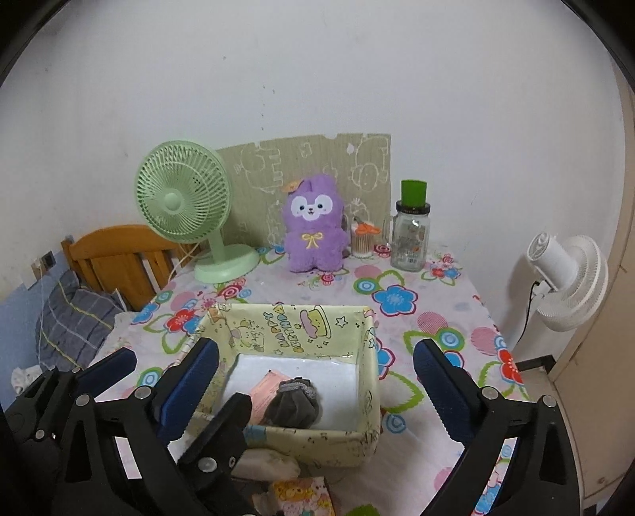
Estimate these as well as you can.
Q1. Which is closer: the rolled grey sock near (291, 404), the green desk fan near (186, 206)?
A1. Should be the rolled grey sock.

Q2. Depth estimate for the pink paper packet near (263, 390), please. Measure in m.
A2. It's 0.267 m away.

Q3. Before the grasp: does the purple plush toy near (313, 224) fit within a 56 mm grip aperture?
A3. no

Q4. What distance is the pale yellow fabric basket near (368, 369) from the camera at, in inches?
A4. 7.8 in from the camera.

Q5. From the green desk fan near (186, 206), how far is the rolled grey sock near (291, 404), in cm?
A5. 37.8 cm or so.

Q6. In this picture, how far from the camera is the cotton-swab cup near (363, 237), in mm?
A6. Somewhere near 543 mm.

